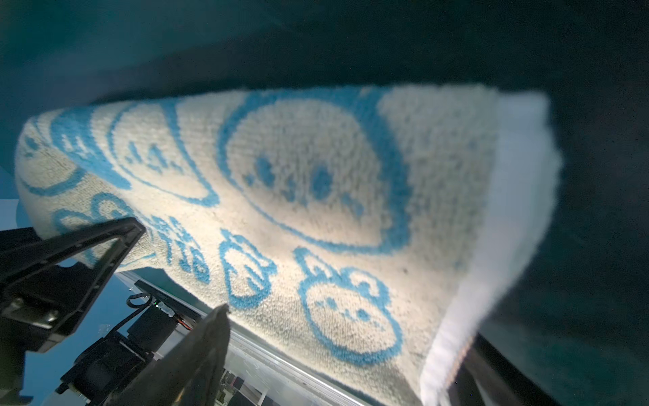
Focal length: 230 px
Sideways move to line up with the towel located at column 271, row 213, please.

Left: 1.7 centimeters

At what distance from the camera does the towel appear?
A) 7.5 centimeters
B) 12.5 centimeters

A

What vertical offset, in the gripper frame, lies between the towel and the gripper's approach axis?
A) down: 4.8 centimeters
B) up: 4.8 centimeters

B

